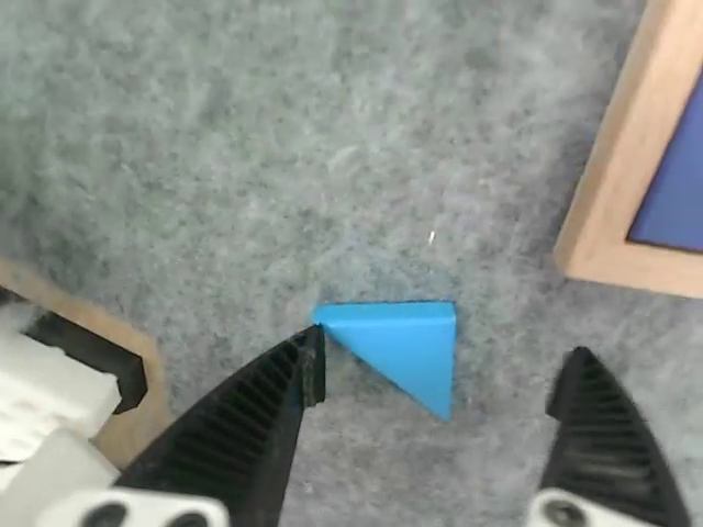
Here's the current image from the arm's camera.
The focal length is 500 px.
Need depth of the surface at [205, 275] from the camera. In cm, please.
About 12.2 centimetres.
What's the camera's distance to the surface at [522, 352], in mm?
About 129 millimetres.
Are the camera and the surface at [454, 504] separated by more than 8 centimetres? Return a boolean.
True
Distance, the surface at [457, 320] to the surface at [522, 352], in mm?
About 20 millimetres.
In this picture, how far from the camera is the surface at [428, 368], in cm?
About 12.3 centimetres.
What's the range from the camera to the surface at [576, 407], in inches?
About 3.7 inches.
